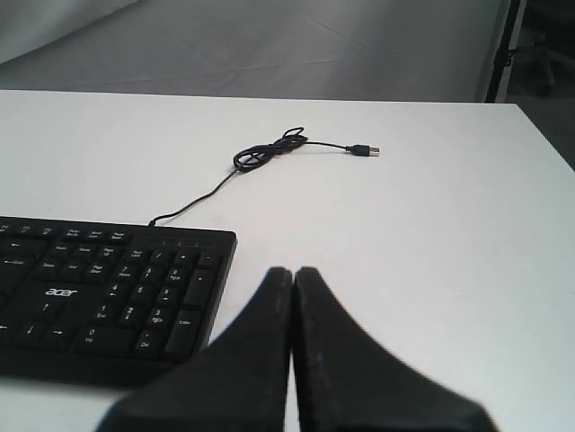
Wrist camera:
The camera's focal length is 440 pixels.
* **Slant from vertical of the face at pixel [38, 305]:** 88°
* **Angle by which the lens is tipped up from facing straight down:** 53°
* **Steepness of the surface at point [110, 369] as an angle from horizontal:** 41°
